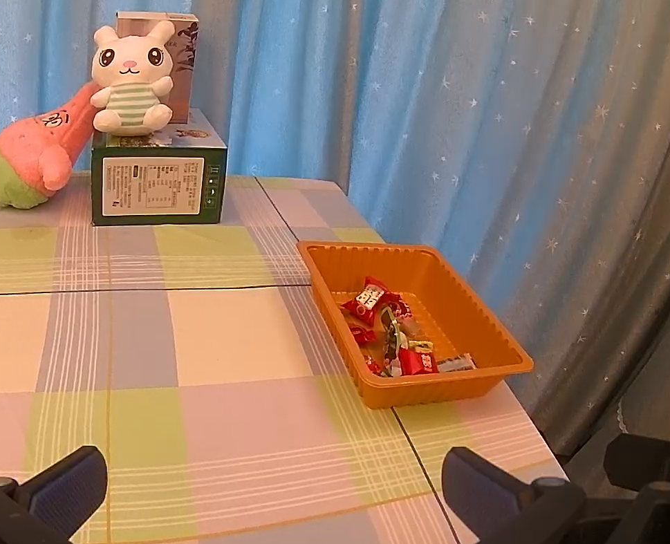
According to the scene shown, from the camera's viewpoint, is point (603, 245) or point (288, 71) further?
point (603, 245)

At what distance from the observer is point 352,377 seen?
558 mm

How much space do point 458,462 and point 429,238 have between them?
109.9cm

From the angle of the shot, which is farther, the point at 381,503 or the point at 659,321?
the point at 659,321

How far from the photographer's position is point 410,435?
0.51 m

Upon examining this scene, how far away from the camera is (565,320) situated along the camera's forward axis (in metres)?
1.29

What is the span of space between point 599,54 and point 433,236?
608 mm

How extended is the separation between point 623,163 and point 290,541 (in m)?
1.15

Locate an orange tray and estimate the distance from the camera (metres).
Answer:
[469,294], 0.657 metres

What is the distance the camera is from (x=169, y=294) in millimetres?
621

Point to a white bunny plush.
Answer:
[131,77]

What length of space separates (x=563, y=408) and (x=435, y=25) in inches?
48.49

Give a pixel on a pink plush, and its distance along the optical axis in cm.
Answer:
[32, 155], 68.7 cm

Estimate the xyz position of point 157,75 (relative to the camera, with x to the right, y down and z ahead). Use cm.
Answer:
(-25.4, -29.9, 70.1)

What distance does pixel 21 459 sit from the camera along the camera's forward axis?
1.196 ft

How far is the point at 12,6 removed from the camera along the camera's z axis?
0.82 metres

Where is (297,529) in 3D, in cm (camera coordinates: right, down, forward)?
(-2.7, 20.9, 38.3)

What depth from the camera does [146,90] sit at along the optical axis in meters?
0.69

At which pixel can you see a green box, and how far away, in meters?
(157, 181), 0.732 meters

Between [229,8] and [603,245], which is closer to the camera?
[229,8]

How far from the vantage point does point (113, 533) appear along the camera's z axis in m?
0.34
